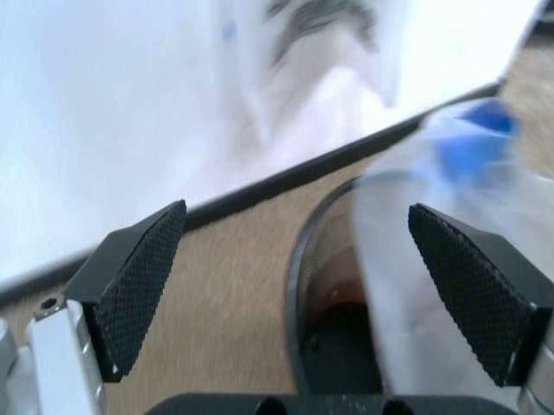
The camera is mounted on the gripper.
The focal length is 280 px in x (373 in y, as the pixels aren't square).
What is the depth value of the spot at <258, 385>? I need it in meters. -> 0.465
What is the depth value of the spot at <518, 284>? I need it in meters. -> 0.075
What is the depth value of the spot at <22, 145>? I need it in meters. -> 0.364
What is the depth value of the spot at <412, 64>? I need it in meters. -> 0.509
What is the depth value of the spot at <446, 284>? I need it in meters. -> 0.101
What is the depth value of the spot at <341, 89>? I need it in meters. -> 0.488
